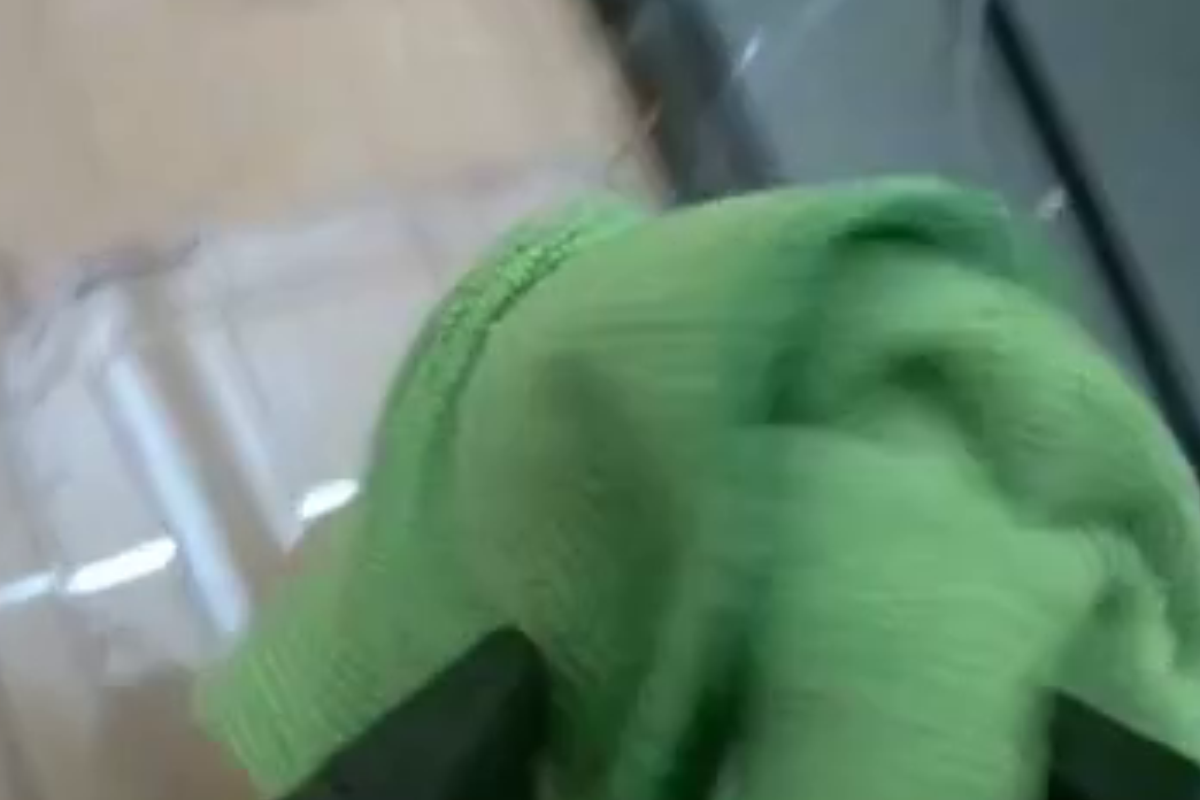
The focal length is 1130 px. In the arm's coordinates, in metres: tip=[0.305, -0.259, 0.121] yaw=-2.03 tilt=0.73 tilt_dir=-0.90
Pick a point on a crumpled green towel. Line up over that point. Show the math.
Crumpled green towel: at (815, 515)
Where the gripper would land: (724, 677)
Offset right in the image: about -0.008 m (measured parallel to the ground, though from here the point appears right of the landing spot)
Offset up in the image: about 0.007 m
Image right, in the arm's axes = (cos(yaw), sin(yaw)) = (cos(-2.03), sin(-2.03)) = (-0.443, -0.896)
Image up, in the arm's axes = (-sin(yaw), cos(yaw)) = (0.896, -0.443)
Move = offset right * image right + offset up * image up = -0.008 * (-0.443, -0.896) + 0.007 * (0.896, -0.443) = (0.010, 0.004) m
Goal = tip + move = (0.305, -0.259) + (0.010, 0.004) = (0.315, -0.255) m
Length of the move = sqrt(0.010^2 + 0.004^2) = 0.011 m
Lined up already (within 0.02 m)? 0.011 < 0.02, so yes
